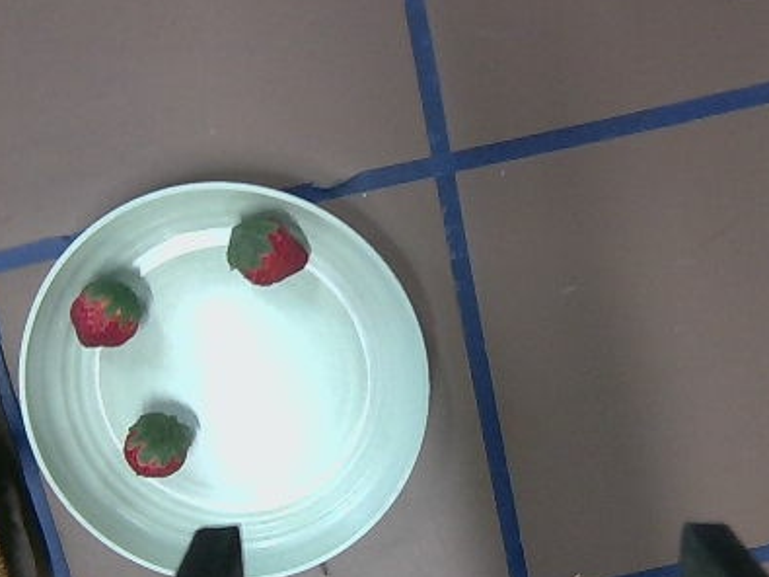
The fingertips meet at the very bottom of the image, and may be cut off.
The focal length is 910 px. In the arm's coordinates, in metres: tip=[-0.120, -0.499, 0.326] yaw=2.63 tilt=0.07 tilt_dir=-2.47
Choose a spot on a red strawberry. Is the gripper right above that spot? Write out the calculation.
Red strawberry: pixel (267, 250)
Where the gripper would land: (420, 329)
Offset right in the image ~ -0.070 m
Offset up in the image ~ 0.040 m
Image right, in the arm's axes = (cos(yaw), sin(yaw)) = (cos(2.63), sin(2.63)) = (-0.872, 0.490)
Image up, in the arm's axes = (-sin(yaw), cos(yaw)) = (-0.490, -0.872)
Move = offset right * image right + offset up * image up = -0.070 * (-0.872, 0.490) + 0.040 * (-0.490, -0.872) = (0.041, -0.069) m
New position = tip + move = (-0.120, -0.499) + (0.041, -0.069) = (-0.079, -0.568) m
Length of the move = sqrt(0.041**2 + (-0.069)**2) = 0.080 m
Lined up (within 0.02 m)? 0.080 >= 0.02, so no
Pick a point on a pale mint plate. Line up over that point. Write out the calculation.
Pale mint plate: pixel (300, 375)
Where the gripper would land: (420, 329)
Offset right in the image ~ -0.060 m
Offset up in the image ~ -0.024 m
Image right, in the arm's axes = (cos(yaw), sin(yaw)) = (cos(2.63), sin(2.63)) = (-0.872, 0.490)
Image up, in the arm's axes = (-sin(yaw), cos(yaw)) = (-0.490, -0.872)
Move = offset right * image right + offset up * image up = -0.060 * (-0.872, 0.490) + (-0.024) * (-0.490, -0.872) = (0.064, -0.008) m
New position = tip + move = (-0.120, -0.499) + (0.064, -0.008) = (-0.056, -0.507) m
Length of the move = sqrt(0.064**2 + (-0.008)**2) = 0.064 m
Lined up before the move (within 0.02 m)? 0.064 >= 0.02, so no
